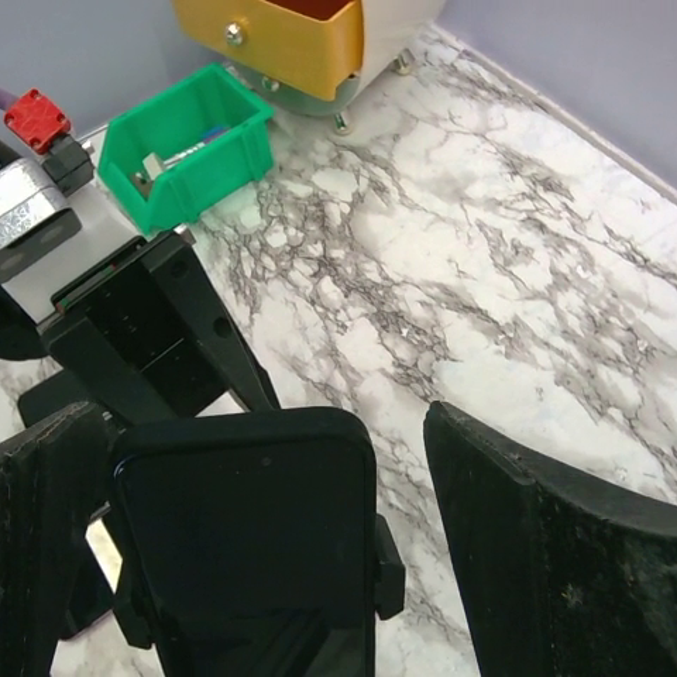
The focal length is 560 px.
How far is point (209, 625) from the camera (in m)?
0.177
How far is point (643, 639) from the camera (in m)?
0.060
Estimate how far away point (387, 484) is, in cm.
45.5
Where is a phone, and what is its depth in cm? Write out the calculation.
Position in the image: (246, 508)
Edges: (129, 542), (373, 542)
Apparent span = 373 - 129 = 244 px
True span ≈ 7.2 cm
Distance = focal length * true span / apparent span = 560 * 7.2 / 244 = 16.5 cm
